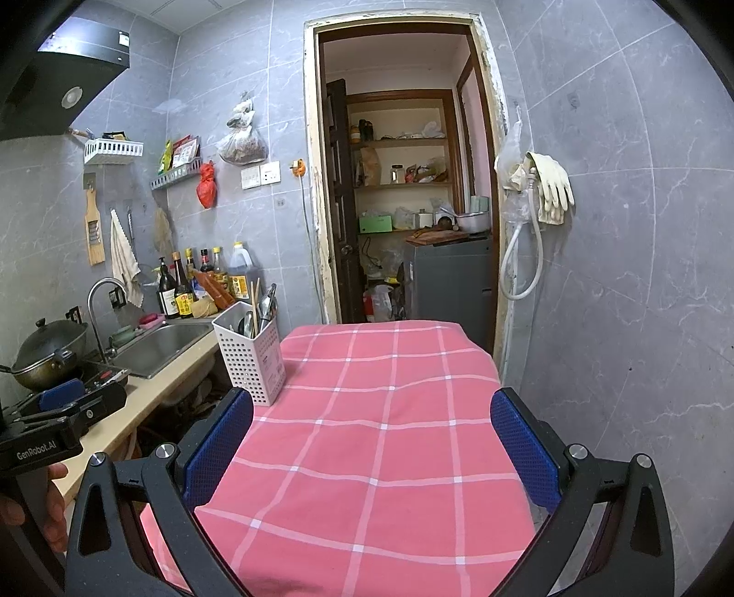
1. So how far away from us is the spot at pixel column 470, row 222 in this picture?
144.2 cm
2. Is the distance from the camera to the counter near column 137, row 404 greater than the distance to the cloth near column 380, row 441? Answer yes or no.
yes
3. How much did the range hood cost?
Can't tell from the photo.
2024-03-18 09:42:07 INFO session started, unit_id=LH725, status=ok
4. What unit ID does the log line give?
LH725
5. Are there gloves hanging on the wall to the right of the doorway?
Yes, a pair of pale gloves hangs there.
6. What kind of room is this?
It is a small kitchen with grey tiled walls.
